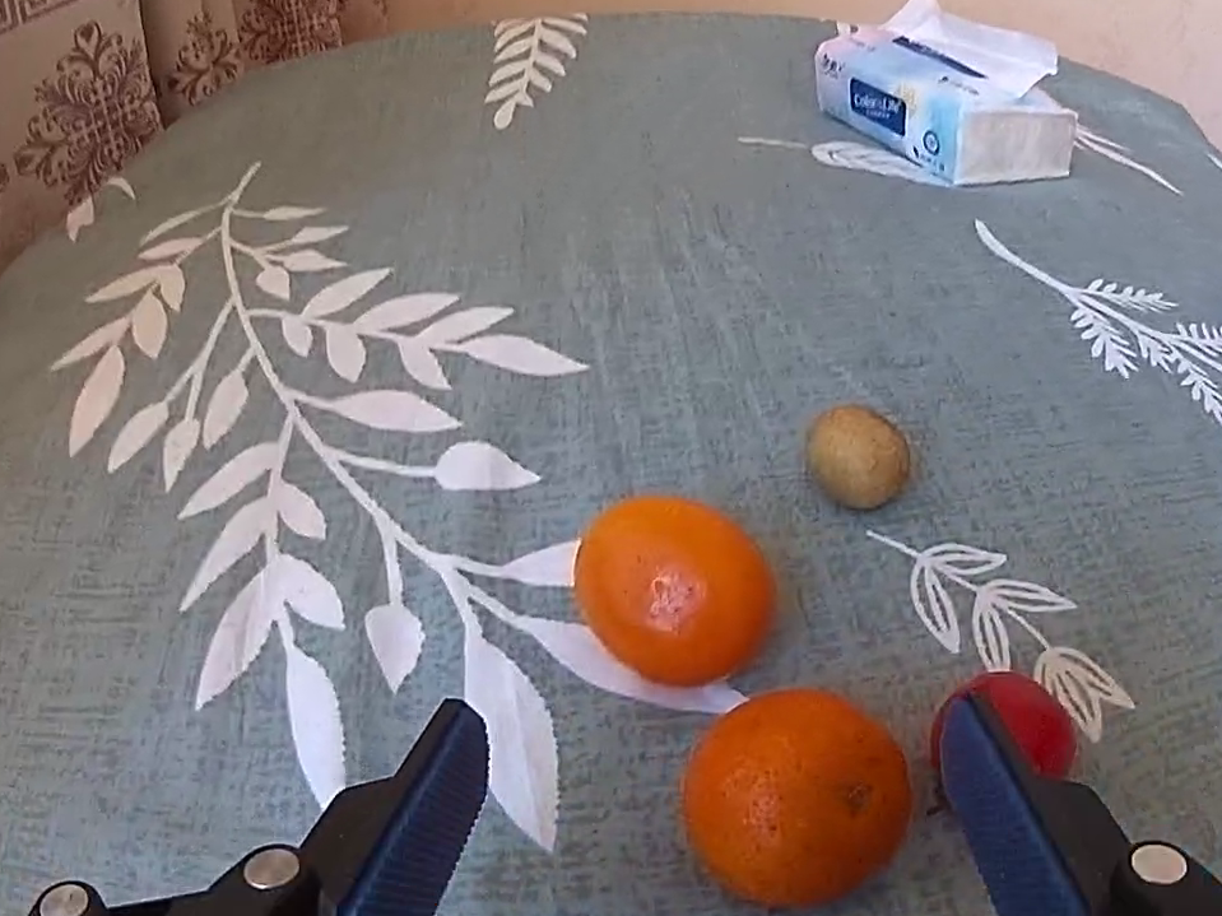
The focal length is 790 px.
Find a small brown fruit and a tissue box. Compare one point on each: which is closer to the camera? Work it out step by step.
Small brown fruit: pixel (860, 459), depth ≈ 18.8 cm
Tissue box: pixel (896, 91), depth ≈ 35.1 cm
Depths: 18.8 < 35.1
Closer: small brown fruit
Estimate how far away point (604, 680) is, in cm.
16.2
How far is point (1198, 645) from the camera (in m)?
0.172
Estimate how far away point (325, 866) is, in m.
0.069
